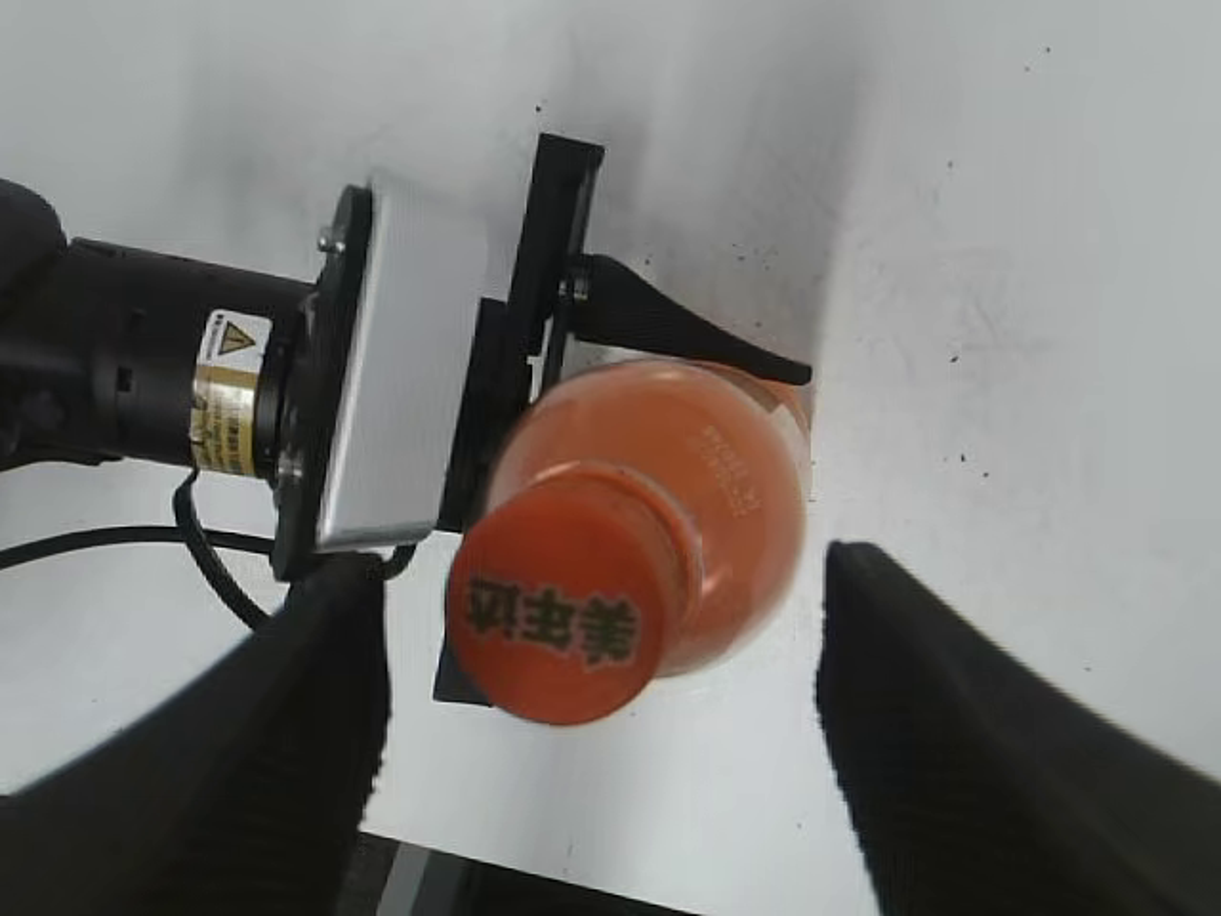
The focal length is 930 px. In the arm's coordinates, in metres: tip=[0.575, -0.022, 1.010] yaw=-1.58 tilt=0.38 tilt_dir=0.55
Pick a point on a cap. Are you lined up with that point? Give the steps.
Cap: at (565, 605)
Going straight down, the gripper lands at: (606, 619)
Offset right in the image ~ -0.002 m
Offset up in the image ~ 0.005 m
Image right, in the arm's axes = (cos(yaw), sin(yaw)) = (cos(-1.58), sin(-1.58)) = (-0.009, -1.000)
Image up, in the arm's axes = (-sin(yaw), cos(yaw)) = (1.000, -0.009)
Move = offset right * image right + offset up * image up = -0.002 * (-0.009, -1.000) + 0.005 * (1.000, -0.009) = (0.005, 0.002) m
Goal = tip + move = (0.575, -0.022) + (0.005, 0.002) = (0.580, -0.020) m
Length of the move = sqrt(0.005**2 + 0.002**2) = 0.005 m
Lined up (within 0.02 m)? 0.005 < 0.02, so yes
